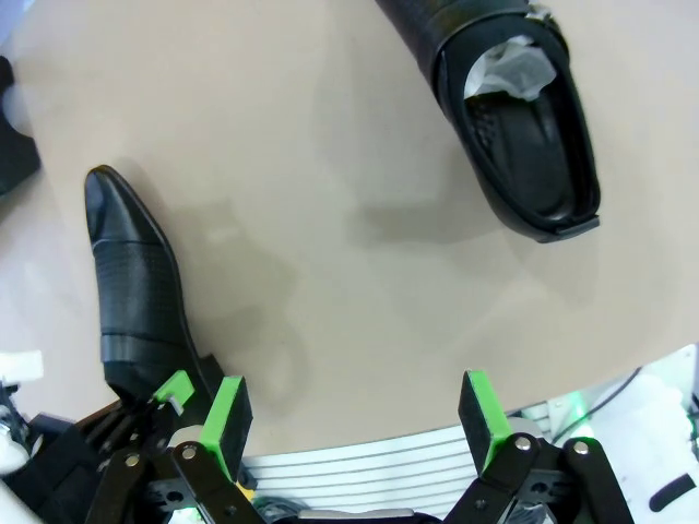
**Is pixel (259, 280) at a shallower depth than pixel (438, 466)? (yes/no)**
Yes.

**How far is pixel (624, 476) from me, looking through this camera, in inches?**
13.3

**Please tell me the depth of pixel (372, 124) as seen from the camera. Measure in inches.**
10.5

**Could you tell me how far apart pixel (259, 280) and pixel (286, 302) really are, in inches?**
1.2

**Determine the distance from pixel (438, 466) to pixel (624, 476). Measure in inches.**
11.4

